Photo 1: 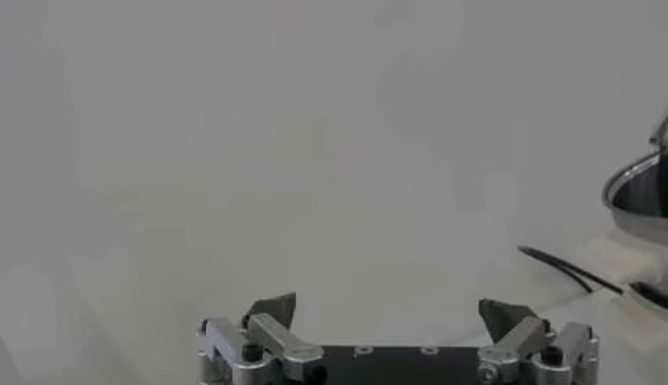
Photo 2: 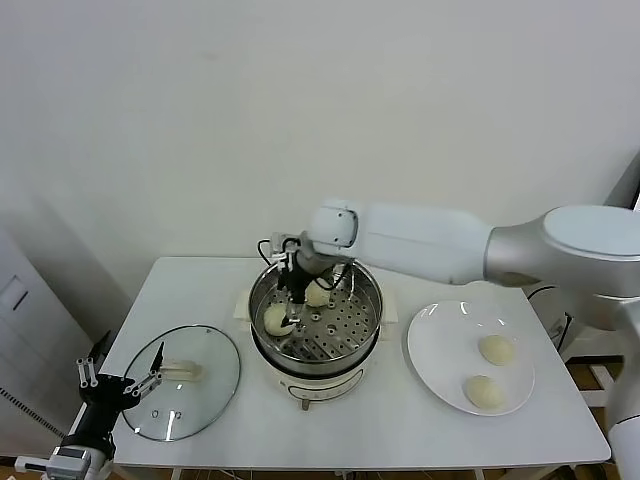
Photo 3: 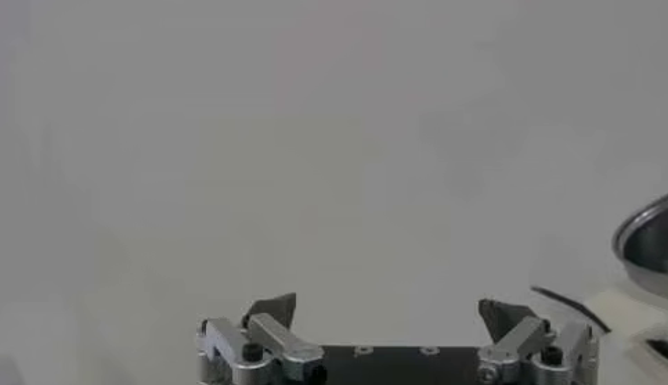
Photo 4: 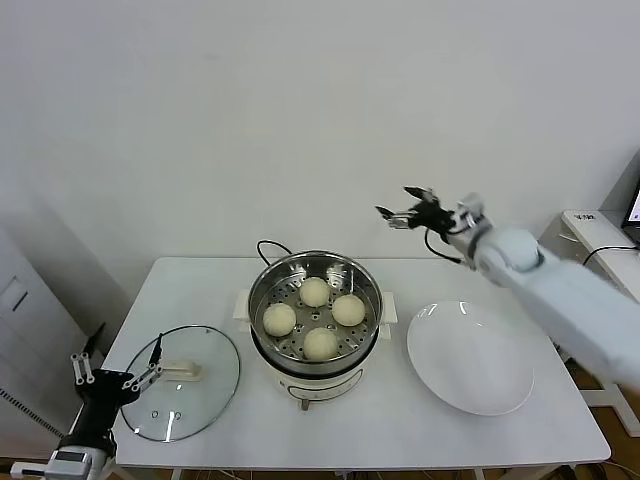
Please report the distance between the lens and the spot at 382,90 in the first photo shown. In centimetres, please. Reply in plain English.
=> Maybe 63.0 centimetres.
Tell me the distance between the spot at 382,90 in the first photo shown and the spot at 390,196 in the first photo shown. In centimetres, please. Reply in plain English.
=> That's roughly 14.8 centimetres.
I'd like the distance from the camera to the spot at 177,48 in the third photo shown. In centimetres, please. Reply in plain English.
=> Depth: 64.5 centimetres.
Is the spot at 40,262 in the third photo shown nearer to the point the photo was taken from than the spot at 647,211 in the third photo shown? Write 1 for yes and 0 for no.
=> 0
